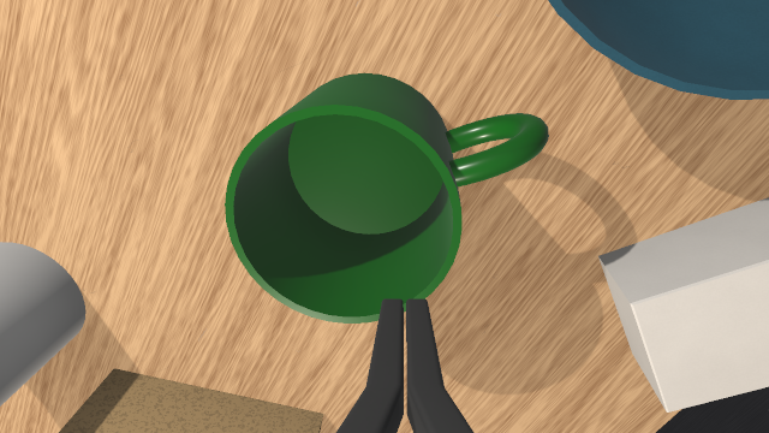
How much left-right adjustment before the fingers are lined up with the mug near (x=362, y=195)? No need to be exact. left 2 cm
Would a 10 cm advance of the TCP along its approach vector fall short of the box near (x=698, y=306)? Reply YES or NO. NO
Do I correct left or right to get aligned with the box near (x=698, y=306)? right
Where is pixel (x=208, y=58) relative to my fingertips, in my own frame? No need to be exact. left 9 cm; up 5 cm; forward 13 cm
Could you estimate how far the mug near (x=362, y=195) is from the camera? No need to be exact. 24 cm
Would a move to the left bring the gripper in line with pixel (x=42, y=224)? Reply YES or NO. YES
